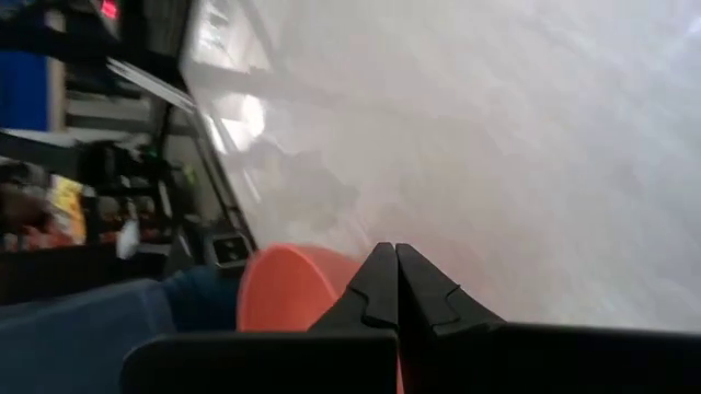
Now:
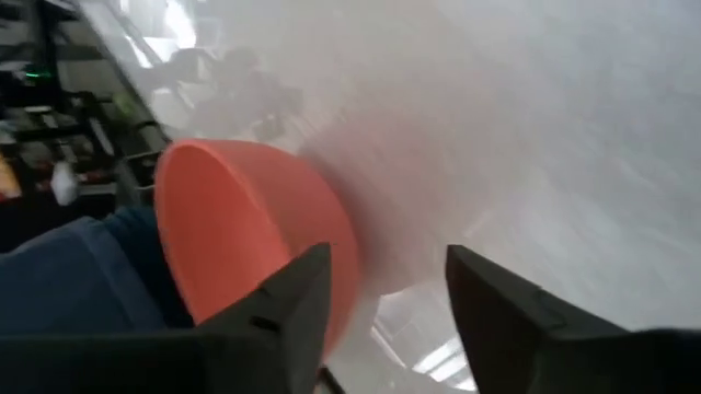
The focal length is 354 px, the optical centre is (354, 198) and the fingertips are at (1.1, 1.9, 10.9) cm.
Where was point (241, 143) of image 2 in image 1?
[324, 251]
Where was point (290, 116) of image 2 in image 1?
[344, 210]
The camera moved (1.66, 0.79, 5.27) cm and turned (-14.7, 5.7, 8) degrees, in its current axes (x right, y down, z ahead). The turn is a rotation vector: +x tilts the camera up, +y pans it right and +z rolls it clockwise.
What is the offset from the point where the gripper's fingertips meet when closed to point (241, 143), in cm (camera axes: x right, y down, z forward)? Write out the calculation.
In image 1: (324, 251)
Lens distortion: small
Without the rotation = (324, 251) rotated by (14.7, -5.7, -8) degrees = (290, 166)
Shift in x = 290 - 241 = 49 px
Pixels from centre = 290 - 354 = -64 px
Depth = (focal length · move right - pixels from centre · move ahead) / shift = (354 · 1.66 - (-64) · 5.27) / 49 = (587.64 - (-337.28)) / 49 = 924.92 / 49 = 18.9 cm
Right of the camera = (x - centre x) · depth / focal length = (241 - 354) · 18.9 / 354 = -6.0 cm
Down from the camera = (y - centre y) · depth / focal length = (143 - 198) · 18.9 / 354 = -2.9 cm
Offset = (right, down, depth) - fingertips = (-6.0, -2.9, 18.9) - (1.1, 1.9, 10.9) = (-7.1, -4.8, 8.0) cm
Between the fingers? no
